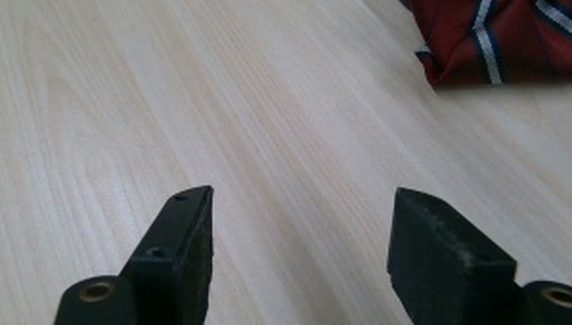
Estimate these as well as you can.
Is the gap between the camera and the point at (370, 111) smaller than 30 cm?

Yes.

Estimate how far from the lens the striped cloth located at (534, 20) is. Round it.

16 cm.

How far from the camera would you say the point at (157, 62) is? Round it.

20 cm.

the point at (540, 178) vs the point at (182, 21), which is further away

The point at (182, 21).

